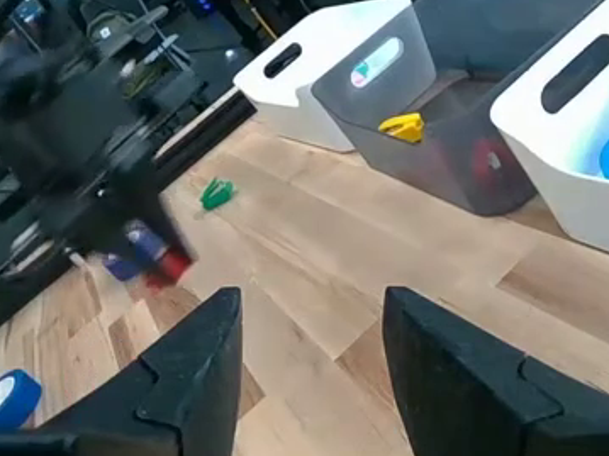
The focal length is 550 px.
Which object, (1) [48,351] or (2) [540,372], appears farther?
(1) [48,351]

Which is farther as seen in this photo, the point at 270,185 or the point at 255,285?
the point at 270,185

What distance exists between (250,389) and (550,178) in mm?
211

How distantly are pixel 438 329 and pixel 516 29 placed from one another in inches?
15.25

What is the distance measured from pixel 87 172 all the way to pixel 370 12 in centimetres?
36.2

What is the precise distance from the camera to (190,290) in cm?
48.0

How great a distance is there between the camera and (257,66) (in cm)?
64.4

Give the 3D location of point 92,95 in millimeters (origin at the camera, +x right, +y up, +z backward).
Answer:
(-112, 70, -279)

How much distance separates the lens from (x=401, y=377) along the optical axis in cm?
9.6

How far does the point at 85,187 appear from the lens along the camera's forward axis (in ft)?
0.978

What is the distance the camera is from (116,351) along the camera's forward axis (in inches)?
18.60

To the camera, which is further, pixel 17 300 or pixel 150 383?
pixel 17 300

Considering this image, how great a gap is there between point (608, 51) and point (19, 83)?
1.017 ft

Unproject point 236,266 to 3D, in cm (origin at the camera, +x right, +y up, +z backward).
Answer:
(-5.9, -3.3, -46.8)

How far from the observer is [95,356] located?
48.6 centimetres

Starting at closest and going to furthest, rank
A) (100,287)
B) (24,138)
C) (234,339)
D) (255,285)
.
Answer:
(234,339), (24,138), (255,285), (100,287)

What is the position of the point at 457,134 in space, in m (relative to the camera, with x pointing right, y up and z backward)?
(0.084, 0.052, -0.308)

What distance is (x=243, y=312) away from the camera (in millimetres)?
412

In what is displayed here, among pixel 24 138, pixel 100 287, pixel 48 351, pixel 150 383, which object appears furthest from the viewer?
pixel 100 287

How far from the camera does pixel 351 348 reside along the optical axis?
1.065ft

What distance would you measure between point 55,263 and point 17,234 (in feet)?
1.412

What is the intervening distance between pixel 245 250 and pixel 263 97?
0.625 ft

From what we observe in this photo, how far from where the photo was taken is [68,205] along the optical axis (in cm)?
29.8
